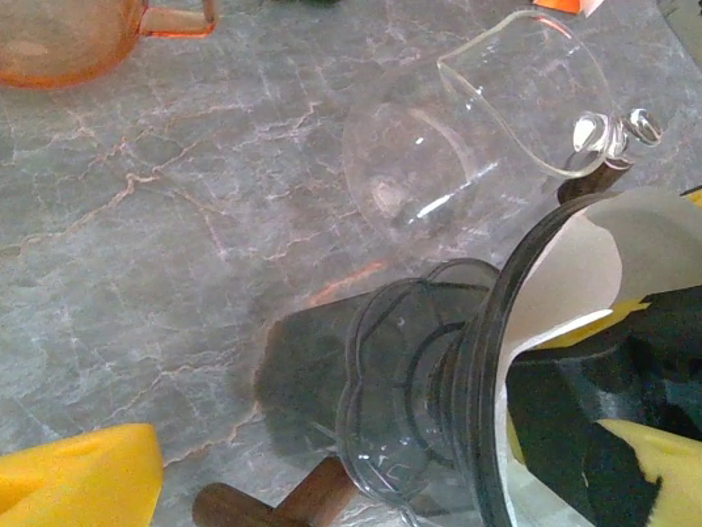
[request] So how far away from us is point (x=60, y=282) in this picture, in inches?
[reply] It's 8.7 inches away.
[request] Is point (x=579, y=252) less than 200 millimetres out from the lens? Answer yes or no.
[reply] Yes
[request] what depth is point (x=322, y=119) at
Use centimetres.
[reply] Roughly 29.1 centimetres.
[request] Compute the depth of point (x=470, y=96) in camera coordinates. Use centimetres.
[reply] 20.2 centimetres or so.
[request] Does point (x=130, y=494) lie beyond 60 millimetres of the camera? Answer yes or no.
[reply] Yes
